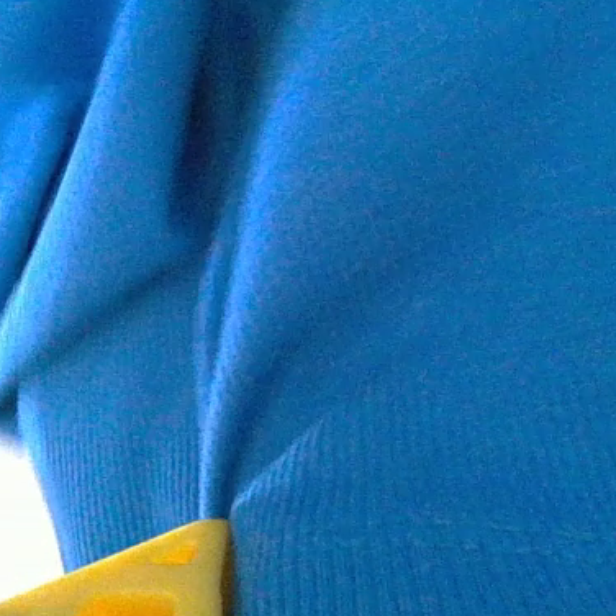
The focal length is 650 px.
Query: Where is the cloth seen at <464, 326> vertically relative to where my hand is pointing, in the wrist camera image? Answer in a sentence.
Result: Go 37 mm up.
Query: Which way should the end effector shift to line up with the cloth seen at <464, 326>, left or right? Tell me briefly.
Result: Right, judging by the image.
